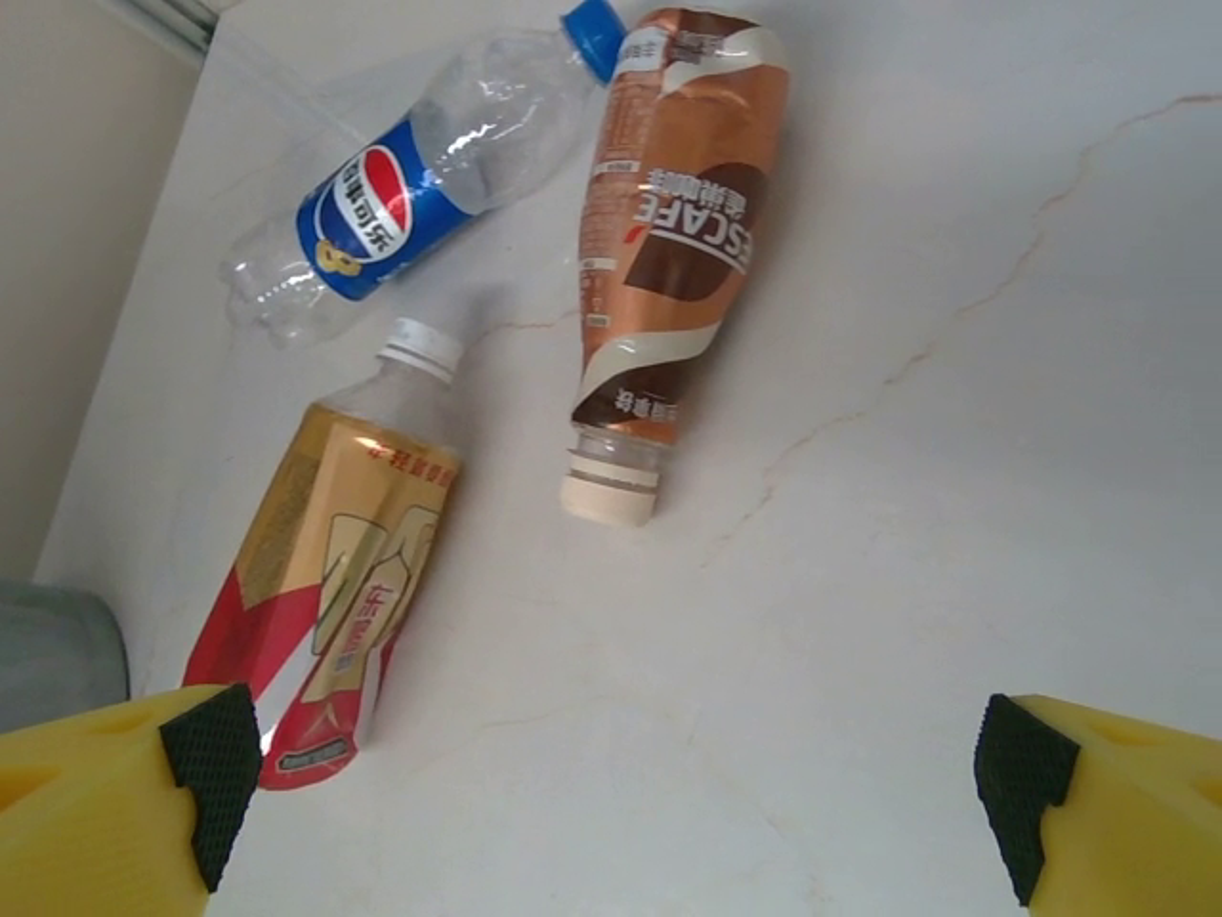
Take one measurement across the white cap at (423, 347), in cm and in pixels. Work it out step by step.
Physical size: about 2.9 cm
Opposite edges: (390, 335), (459, 361)
Apparent size = sqrt((459 - 390)^2 + (361 - 335)^2) = 74 px
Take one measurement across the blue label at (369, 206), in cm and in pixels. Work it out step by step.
Physical size: about 5.0 cm
Opposite edges: (341, 168), (410, 260)
Apparent size = sqrt((410 - 341)^2 + (260 - 168)^2) = 115 px
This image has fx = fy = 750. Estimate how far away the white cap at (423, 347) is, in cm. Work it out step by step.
Depth = focal length * physical size / apparent size = 750 * 2.9 / 74 = 29.4 cm
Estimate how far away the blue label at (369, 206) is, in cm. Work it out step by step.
Depth = focal length * physical size / apparent size = 750 * 5.0 / 115 = 32.6 cm
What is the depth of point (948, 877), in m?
0.189
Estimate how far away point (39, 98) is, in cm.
59.4
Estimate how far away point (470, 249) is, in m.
0.358
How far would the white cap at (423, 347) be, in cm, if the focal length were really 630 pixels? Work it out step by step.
Depth = focal length * physical size / apparent size = 630 * 2.9 / 74 = 24.7 cm
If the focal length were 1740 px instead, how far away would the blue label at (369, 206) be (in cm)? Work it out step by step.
Depth = focal length * physical size / apparent size = 1740 * 5.0 / 115 = 75.7 cm
